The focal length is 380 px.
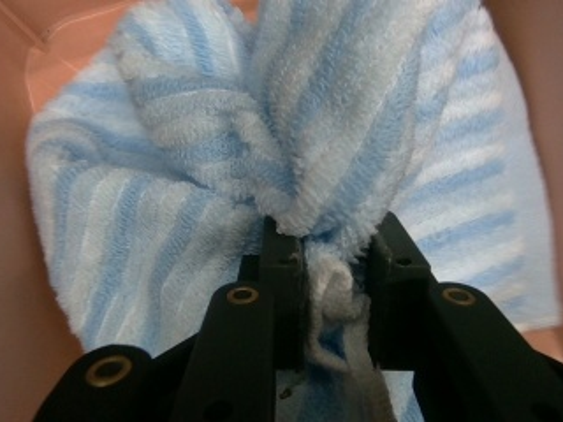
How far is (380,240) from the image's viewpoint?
83 mm

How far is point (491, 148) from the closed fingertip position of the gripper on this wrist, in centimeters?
7.6

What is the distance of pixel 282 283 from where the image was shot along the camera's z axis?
76mm

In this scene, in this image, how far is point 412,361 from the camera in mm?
79

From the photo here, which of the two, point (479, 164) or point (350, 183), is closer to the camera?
point (350, 183)

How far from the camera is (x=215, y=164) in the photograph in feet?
0.356

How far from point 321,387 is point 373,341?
0.056ft

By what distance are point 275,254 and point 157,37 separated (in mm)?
91

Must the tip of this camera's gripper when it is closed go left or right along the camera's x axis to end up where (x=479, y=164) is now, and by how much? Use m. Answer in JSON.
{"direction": "right", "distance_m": 0.058}

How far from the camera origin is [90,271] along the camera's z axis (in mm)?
113

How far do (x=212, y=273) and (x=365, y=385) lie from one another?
0.156ft

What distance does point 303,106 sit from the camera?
3.55 inches

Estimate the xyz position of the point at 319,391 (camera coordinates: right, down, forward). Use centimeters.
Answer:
(0.9, 4.1, 8.6)

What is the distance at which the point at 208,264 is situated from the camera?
4.10 inches

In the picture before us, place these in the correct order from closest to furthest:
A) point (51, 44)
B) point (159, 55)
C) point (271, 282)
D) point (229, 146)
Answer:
point (271, 282), point (229, 146), point (159, 55), point (51, 44)

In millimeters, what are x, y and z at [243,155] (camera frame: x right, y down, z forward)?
(-10, -15, 105)

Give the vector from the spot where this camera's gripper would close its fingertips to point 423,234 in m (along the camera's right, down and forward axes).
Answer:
(0.033, 0.000, 0.010)

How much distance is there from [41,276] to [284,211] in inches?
3.40

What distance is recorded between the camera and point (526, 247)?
13.3 centimetres

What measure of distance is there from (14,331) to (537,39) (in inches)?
7.52

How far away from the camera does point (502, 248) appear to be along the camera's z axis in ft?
0.433

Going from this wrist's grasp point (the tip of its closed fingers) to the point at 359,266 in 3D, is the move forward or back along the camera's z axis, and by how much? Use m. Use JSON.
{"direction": "back", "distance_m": 0.026}

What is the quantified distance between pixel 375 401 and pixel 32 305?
9.8 cm

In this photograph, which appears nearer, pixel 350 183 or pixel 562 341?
pixel 350 183

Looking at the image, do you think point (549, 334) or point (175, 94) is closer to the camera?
point (175, 94)

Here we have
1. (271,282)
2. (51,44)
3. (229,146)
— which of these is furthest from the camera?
(51,44)

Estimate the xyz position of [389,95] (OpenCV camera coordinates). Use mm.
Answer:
(24, -25, 83)
